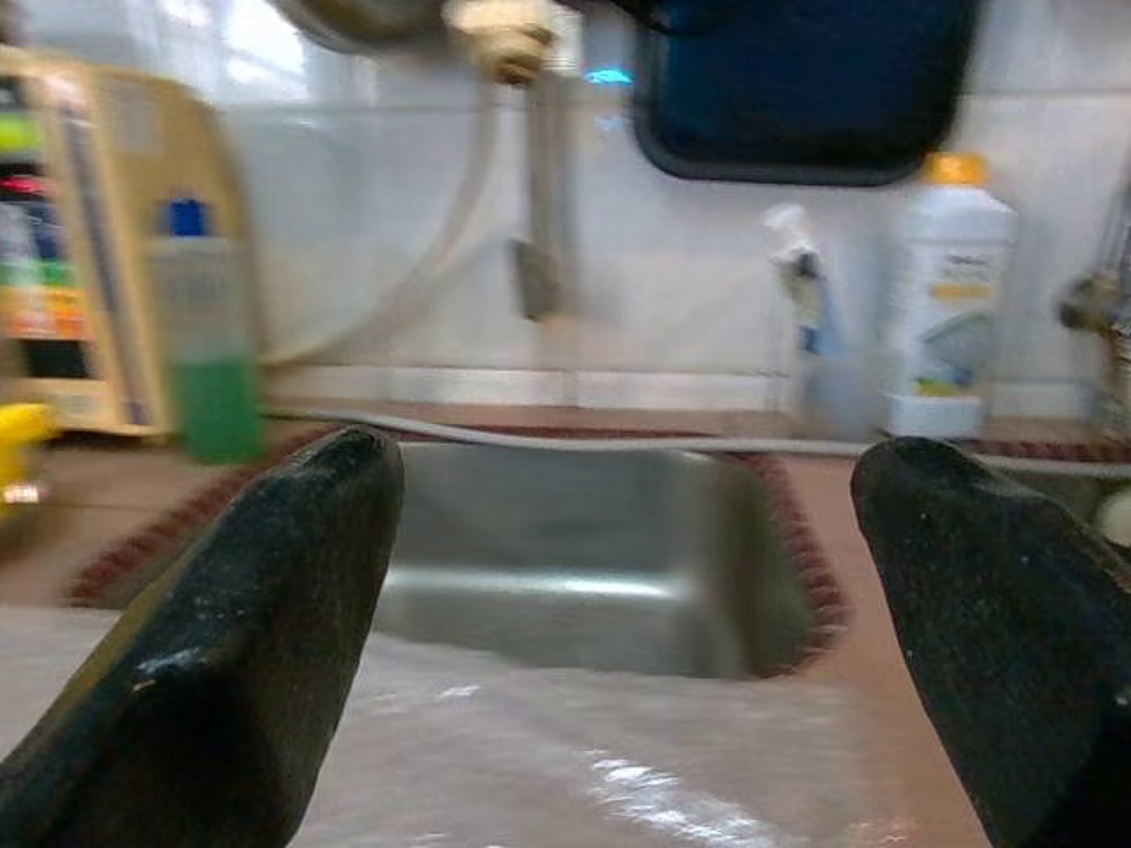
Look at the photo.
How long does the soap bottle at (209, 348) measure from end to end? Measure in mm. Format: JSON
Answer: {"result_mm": 197}
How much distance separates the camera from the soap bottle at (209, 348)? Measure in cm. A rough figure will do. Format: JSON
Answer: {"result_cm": 52}
